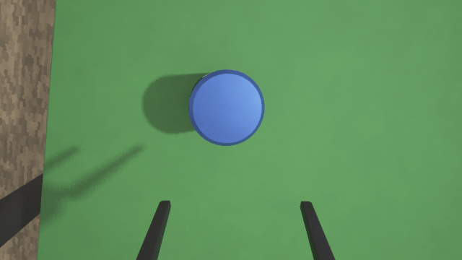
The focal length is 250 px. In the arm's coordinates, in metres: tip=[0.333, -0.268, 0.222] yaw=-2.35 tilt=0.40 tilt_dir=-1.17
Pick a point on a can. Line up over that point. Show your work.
Can: pixel (226, 107)
Where the gripper would land: (210, 129)
Offset right in the image ≈ 0.009 m
Offset up in the image ≈ 0.042 m
Image right, in the arm's axes = (cos(yaw), sin(yaw)) = (cos(-2.35), sin(-2.35)) = (-0.703, -0.711)
Image up, in the arm's axes = (-sin(yaw), cos(yaw)) = (0.711, -0.703)
Move = offset right × image right + offset up × image up = 0.009 × (-0.703, -0.711) + 0.042 × (0.711, -0.703) = (0.024, -0.036) m
Goal = tip + move = (0.333, -0.268) + (0.024, -0.036) = (0.357, -0.304) m
Length of the move = √(0.024² + (-0.036)²) = 0.043 m
Already lined up (within 0.02 m)? 0.043 ≥ 0.02, so no
